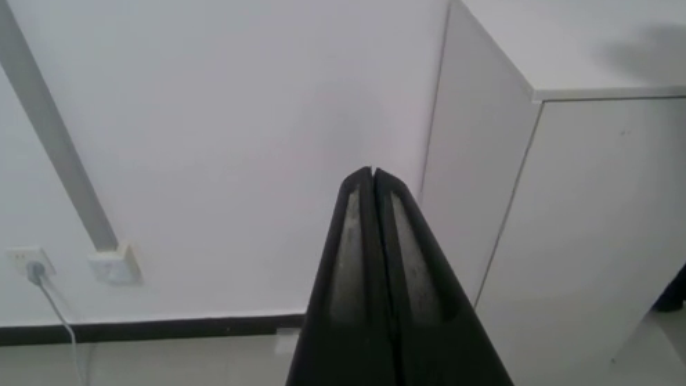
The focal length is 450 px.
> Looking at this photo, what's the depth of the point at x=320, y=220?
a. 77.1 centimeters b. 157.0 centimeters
a
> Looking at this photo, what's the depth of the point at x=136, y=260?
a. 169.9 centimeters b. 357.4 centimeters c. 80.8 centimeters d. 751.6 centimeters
c
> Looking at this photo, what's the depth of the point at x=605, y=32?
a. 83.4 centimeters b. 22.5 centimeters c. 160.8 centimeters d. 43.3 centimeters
d
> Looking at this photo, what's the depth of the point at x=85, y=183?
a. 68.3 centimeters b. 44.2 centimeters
a
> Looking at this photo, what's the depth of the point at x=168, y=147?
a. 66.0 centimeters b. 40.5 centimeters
a
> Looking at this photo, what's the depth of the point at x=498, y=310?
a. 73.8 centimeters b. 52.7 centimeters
b
